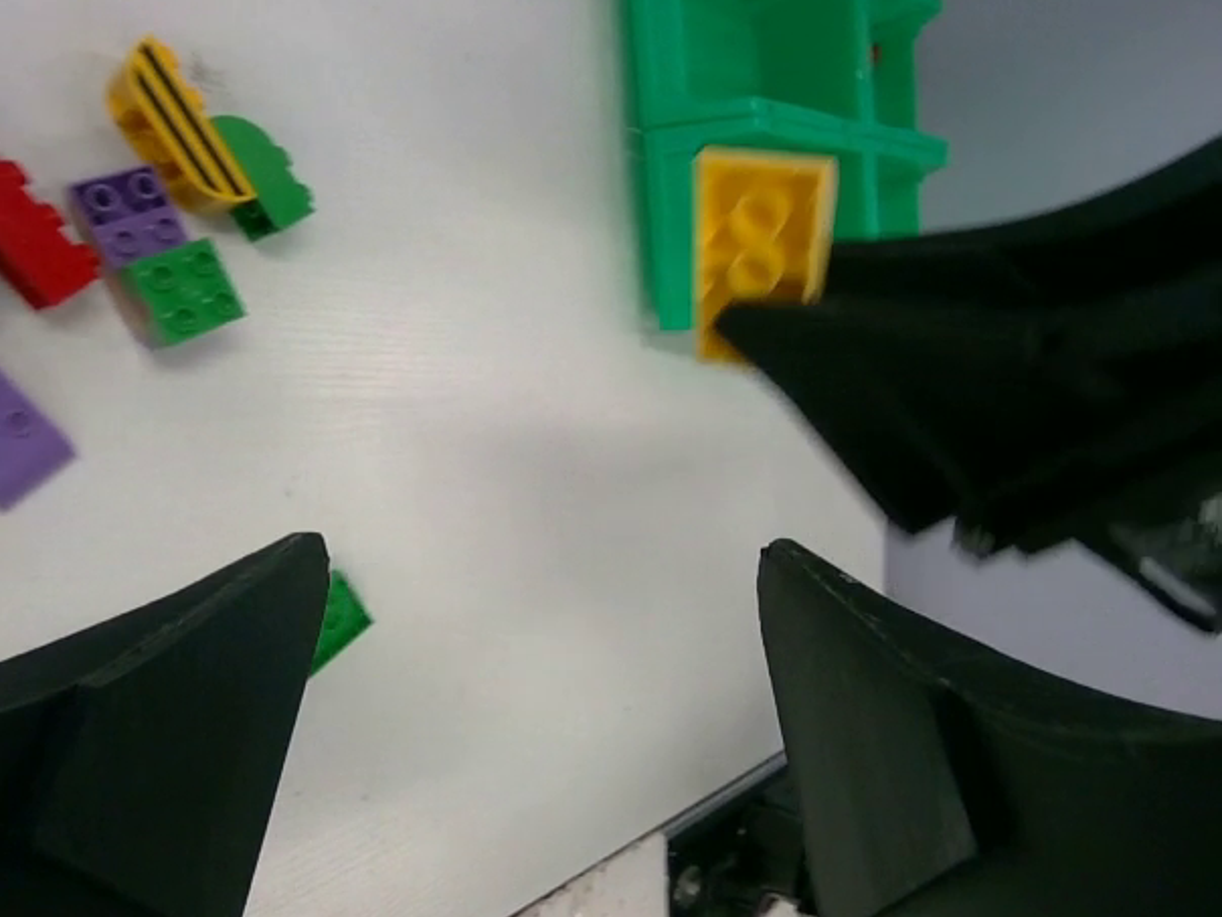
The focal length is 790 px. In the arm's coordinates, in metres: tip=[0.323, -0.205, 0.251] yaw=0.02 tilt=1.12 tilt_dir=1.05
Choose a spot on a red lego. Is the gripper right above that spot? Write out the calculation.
Red lego: at (45, 268)
Spot straight below the gripper: (130, 502)
Gap right in the image ≈ -0.036 m
Gap up in the image ≈ 0.080 m
Image right, in the arm's axes = (cos(yaw), sin(yaw)) = (cos(0.02), sin(0.02)) = (1.000, 0.020)
Image up, in the arm's axes = (-sin(yaw), cos(yaw)) = (-0.020, 1.000)
Move = gap right × image right + gap up × image up = -0.036 × (1.000, 0.020) + 0.080 × (-0.020, 1.000) = (-0.038, 0.079) m
Target = tip + move = (0.323, -0.205) + (-0.038, 0.079) = (0.285, -0.126) m
Length of the move = √((-0.038)² + 0.079²) = 0.088 m
Lined up (within 0.02 m)? 0.088 ≥ 0.02, so no
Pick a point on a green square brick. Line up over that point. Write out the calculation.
Green square brick: at (185, 290)
Spot straight below the gripper: (130, 502)
Gap right in the image ≈ 0.006 m
Gap up in the image ≈ 0.077 m
Image right, in the arm's axes = (cos(yaw), sin(yaw)) = (cos(0.02), sin(0.02)) = (1.000, 0.020)
Image up, in the arm's axes = (-sin(yaw), cos(yaw)) = (-0.020, 1.000)
Move = gap right × image right + gap up × image up = 0.006 × (1.000, 0.020) + 0.077 × (-0.020, 1.000) = (0.004, 0.077) m
Target = tip + move = (0.323, -0.205) + (0.004, 0.077) = (0.327, -0.128) m
Length of the move = √(0.004² + 0.077²) = 0.077 m
Lined up before moving (within 0.02 m)? 0.077 ≥ 0.02, so no
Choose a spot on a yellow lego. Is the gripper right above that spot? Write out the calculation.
Yellow lego: at (765, 203)
Spot straight below the gripper: (130, 502)
Gap right in the image ≈ 0.067 m
Gap up in the image ≈ 0.080 m
Image right, in the arm's axes = (cos(yaw), sin(yaw)) = (cos(0.02), sin(0.02)) = (1.000, 0.020)
Image up, in the arm's axes = (-sin(yaw), cos(yaw)) = (-0.020, 1.000)
Move = gap right × image right + gap up × image up = 0.067 × (1.000, 0.020) + 0.080 × (-0.020, 1.000) = (0.065, 0.081) m
Target = tip + move = (0.323, -0.205) + (0.065, 0.081) = (0.388, -0.124) m
Length of the move = √(0.065² + 0.081²) = 0.104 m
Lined up (within 0.02 m)? 0.104 ≥ 0.02, so no
